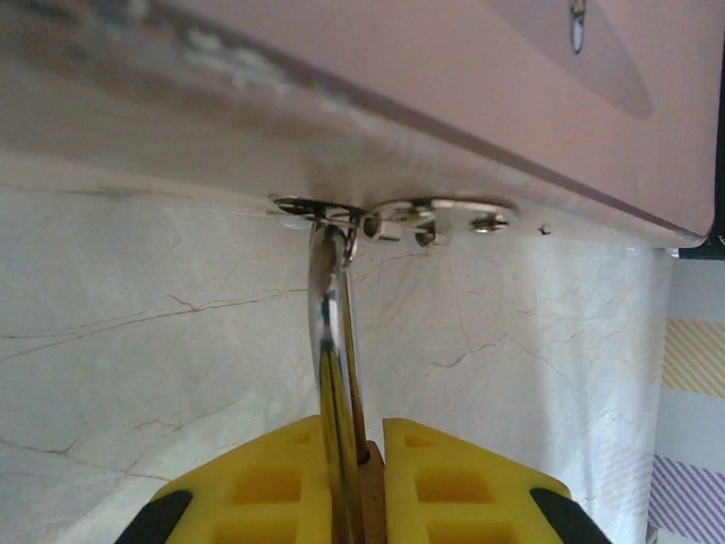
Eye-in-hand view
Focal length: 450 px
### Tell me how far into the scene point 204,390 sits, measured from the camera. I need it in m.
0.11 m

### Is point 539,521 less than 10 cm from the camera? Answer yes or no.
yes

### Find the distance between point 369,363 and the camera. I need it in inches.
6 in

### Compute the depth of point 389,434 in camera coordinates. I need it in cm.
8 cm

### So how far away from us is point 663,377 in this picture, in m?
0.57 m

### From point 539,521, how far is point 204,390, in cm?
9 cm

